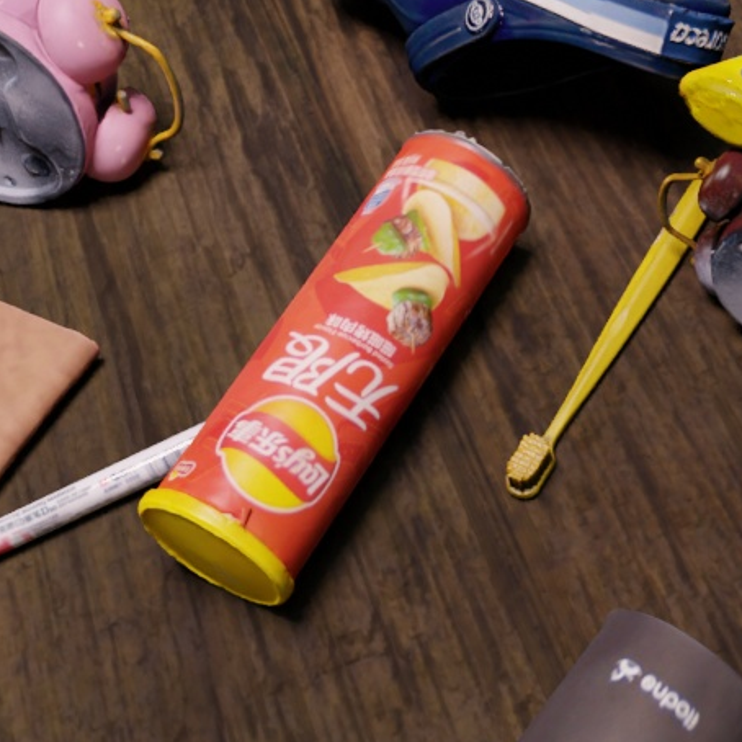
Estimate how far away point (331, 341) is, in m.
0.61
